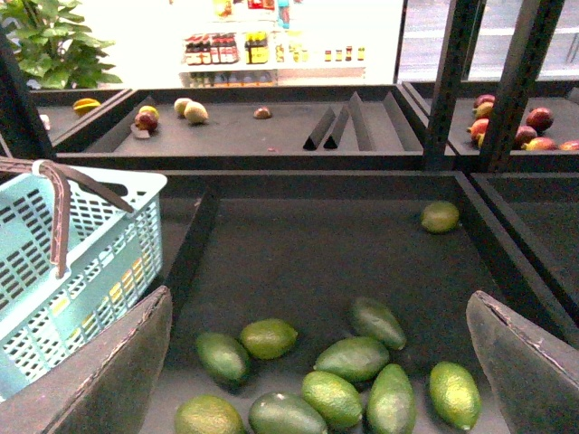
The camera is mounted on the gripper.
If I wanted my jaws lined up with the basket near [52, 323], how far would I slide sideways? I need it in inches. Round it. Use a full sentence. Answer: I need to move sideways to line up with the basket, and the move is 11 inches left.
Quick one: depth of the basket? I need it in inches. Round it. Use a full sentence. Answer: The z-distance from the camera to the basket is 17 inches.
